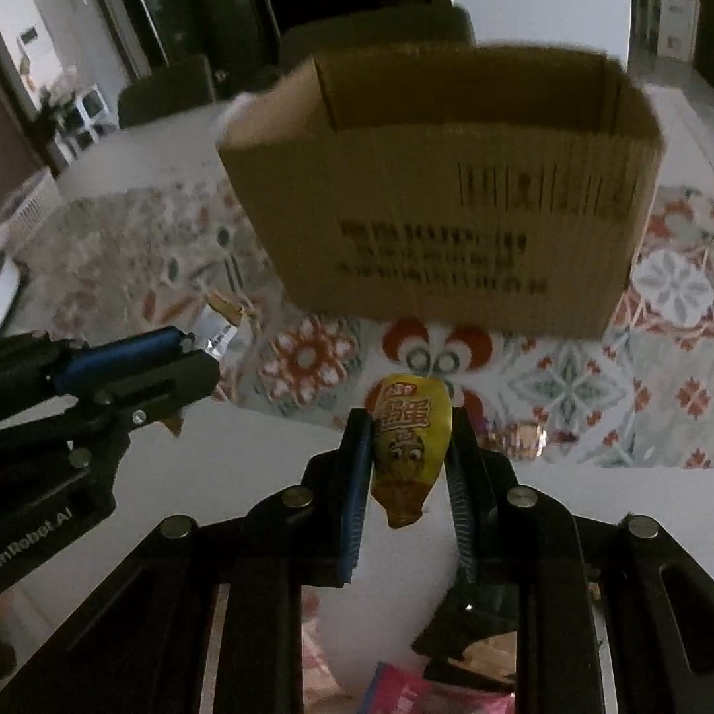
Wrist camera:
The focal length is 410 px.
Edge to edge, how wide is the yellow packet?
0.7 inches
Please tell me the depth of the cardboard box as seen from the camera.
7.7 inches
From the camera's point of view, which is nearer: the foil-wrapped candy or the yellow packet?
the yellow packet
